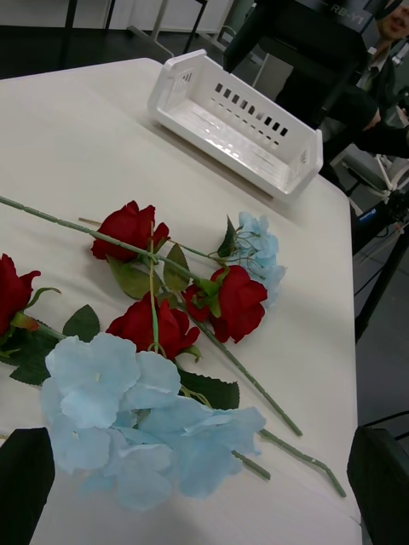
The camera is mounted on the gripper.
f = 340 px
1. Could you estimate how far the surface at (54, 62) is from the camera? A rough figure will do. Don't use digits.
Two hundred eighteen centimetres
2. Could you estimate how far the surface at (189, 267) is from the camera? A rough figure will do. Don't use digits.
Forty-seven centimetres
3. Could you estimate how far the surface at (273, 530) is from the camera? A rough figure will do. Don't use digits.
Thirty centimetres
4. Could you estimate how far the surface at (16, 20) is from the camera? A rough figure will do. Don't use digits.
Two hundred fifteen centimetres
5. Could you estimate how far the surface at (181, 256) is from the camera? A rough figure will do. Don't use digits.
Forty-three centimetres
